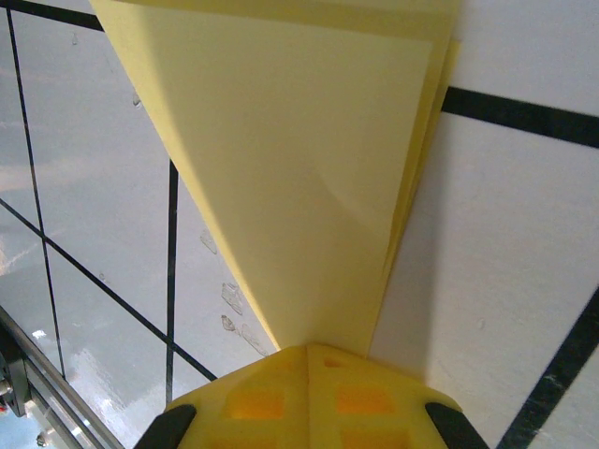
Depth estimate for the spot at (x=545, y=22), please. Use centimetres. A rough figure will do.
About 5cm.

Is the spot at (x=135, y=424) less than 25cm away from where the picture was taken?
Yes.

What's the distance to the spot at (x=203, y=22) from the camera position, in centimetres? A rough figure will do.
About 9cm.

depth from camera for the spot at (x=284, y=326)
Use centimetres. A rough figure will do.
About 10cm.

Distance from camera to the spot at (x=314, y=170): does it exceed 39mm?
Yes.

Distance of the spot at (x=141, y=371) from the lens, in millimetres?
About 155mm.

